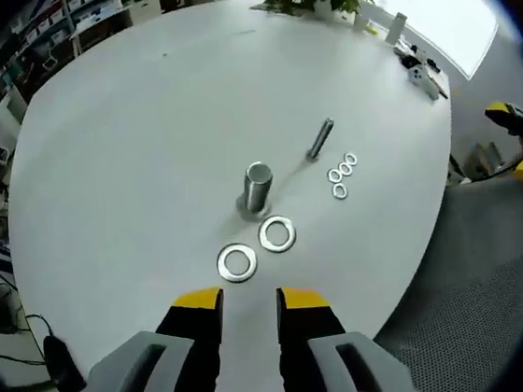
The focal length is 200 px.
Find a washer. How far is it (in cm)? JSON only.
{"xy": [275, 248], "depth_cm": 17.7}
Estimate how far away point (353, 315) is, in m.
0.152
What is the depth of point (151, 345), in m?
0.051
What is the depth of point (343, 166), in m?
0.214
